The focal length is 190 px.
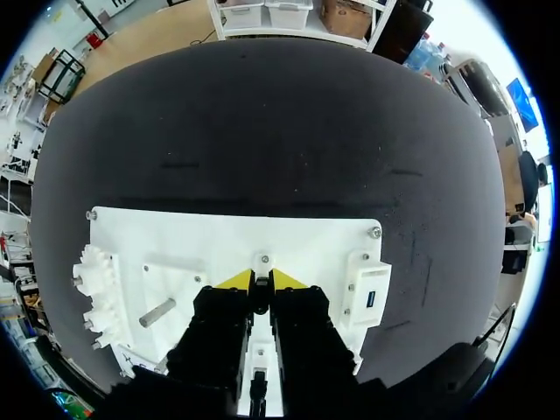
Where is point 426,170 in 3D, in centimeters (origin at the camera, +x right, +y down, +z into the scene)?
(17.0, -3.7, 14.5)

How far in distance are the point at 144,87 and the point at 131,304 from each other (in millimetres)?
251

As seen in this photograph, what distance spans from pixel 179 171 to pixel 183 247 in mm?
65

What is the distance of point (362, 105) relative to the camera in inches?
5.99

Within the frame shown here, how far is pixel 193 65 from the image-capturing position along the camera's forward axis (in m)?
0.16

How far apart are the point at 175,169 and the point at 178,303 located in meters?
0.11

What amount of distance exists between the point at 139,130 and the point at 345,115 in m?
0.21

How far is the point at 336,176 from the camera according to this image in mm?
145

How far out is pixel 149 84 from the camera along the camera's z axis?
0.16 metres

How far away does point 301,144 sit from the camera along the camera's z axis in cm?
14.8

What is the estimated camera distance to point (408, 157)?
0.15 meters

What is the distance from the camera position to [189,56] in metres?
0.16

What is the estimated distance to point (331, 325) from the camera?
0.202 feet

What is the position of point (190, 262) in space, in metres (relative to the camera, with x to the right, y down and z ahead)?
(-0.062, 0.045, 0.130)

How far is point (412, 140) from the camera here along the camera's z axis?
149 millimetres

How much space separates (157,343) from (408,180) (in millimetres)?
295

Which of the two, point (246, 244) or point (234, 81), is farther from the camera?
point (234, 81)

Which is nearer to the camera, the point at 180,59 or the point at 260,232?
the point at 260,232

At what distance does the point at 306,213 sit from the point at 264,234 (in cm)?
3.7

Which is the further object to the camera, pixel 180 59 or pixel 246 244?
pixel 180 59

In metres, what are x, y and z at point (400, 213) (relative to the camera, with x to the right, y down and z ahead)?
(0.121, 0.008, 0.141)
